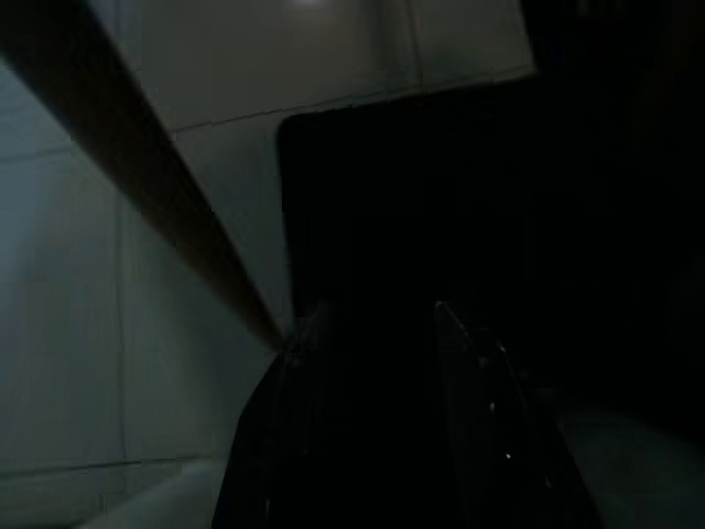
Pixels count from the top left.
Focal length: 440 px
**Question:** i need the depth for point (72, 243)
A) 3126 millimetres B) 825 millimetres C) 2005 millimetres D) 1287 millimetres
**Answer:** B) 825 millimetres

**Question:** Find the depth of point (40, 243).
A) 569 millimetres B) 831 millimetres
**Answer:** B) 831 millimetres

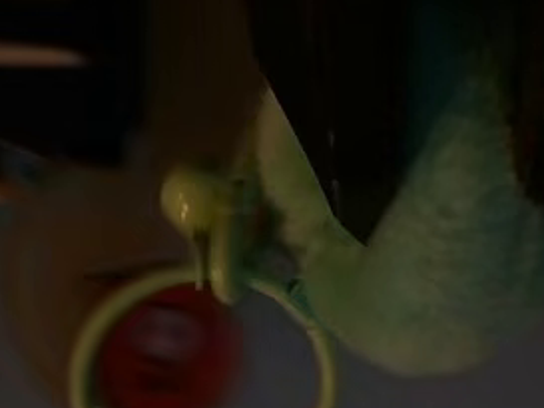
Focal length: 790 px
**Question:** i need the depth for point (142, 327)
A) 164 millimetres B) 349 millimetres
**Answer:** A) 164 millimetres

**Question:** Find the depth of the plush seen at (461, 241).
A) 173 millimetres B) 86 millimetres C) 349 millimetres
**Answer:** B) 86 millimetres

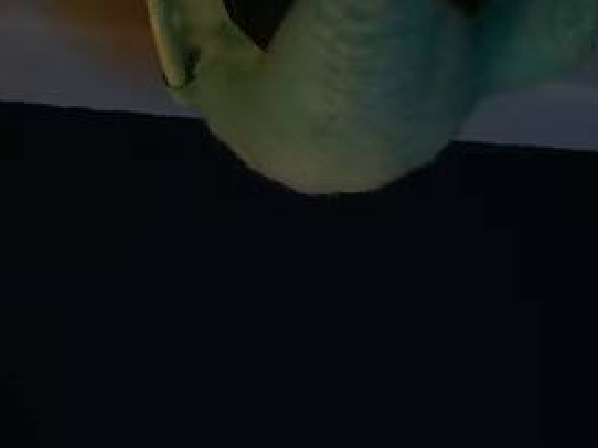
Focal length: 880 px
**Question:** i need the depth for the fob seen at (360, 67)
A) 131 millimetres B) 191 millimetres C) 62 millimetres D) 90 millimetres
**Answer:** D) 90 millimetres

**Question:** Find the depth of point (204, 87).
A) 112 millimetres B) 59 millimetres
**Answer:** A) 112 millimetres

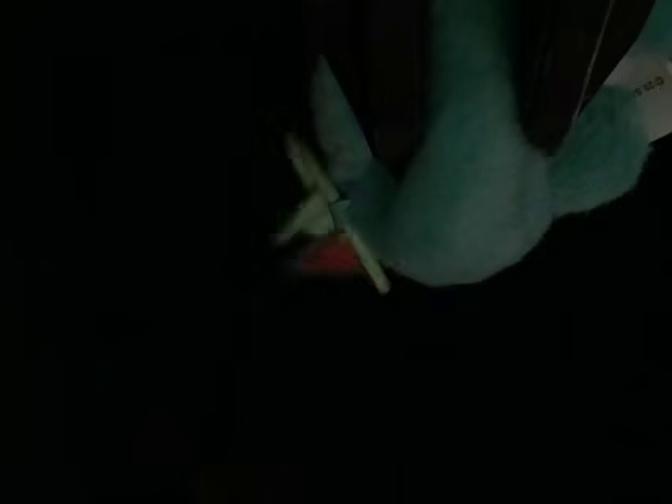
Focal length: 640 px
**Question:** i need the depth for the teal plush toy seen at (493, 170)
A) 133 millimetres B) 50 millimetres C) 81 millimetres
**Answer:** C) 81 millimetres

**Question:** Find the depth of point (525, 205).
A) 48 millimetres B) 161 millimetres C) 295 millimetres D) 87 millimetres
**Answer:** D) 87 millimetres

